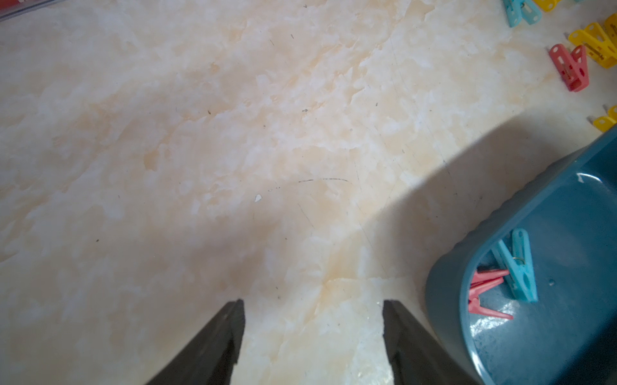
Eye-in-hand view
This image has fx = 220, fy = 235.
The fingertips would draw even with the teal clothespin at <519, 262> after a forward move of 7.6 centimeters.
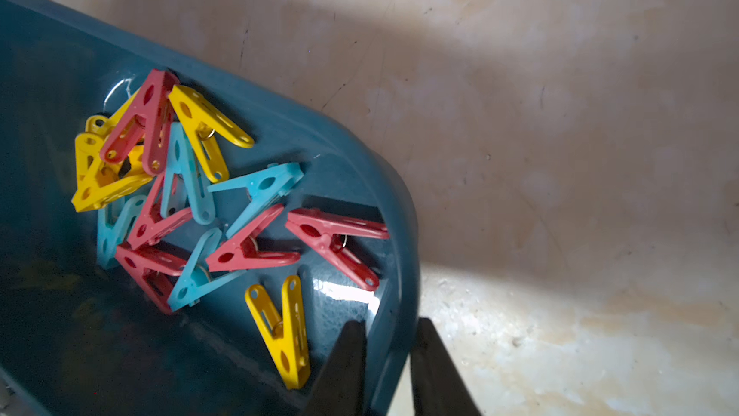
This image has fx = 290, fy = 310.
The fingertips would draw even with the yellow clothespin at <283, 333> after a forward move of 4.3 centimeters.
